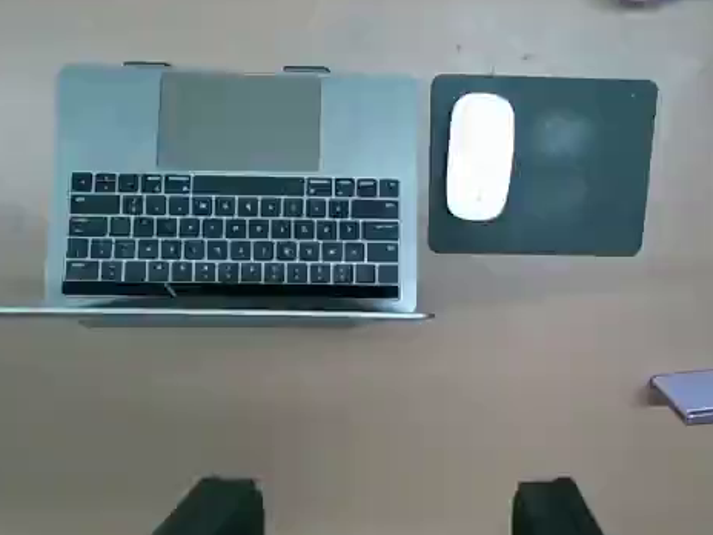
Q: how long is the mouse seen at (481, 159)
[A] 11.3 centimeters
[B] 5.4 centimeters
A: [A]
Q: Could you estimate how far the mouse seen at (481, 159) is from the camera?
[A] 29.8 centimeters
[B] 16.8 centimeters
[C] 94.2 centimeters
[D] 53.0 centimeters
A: [D]
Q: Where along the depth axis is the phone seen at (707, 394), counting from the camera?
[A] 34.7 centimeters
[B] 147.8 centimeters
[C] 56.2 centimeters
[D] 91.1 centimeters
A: [C]
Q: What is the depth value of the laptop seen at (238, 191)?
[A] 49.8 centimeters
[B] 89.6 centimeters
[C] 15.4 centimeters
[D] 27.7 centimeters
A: [A]
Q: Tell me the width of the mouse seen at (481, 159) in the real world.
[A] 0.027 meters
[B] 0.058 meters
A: [B]
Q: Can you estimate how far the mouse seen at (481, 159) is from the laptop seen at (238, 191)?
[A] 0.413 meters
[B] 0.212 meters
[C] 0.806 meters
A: [B]
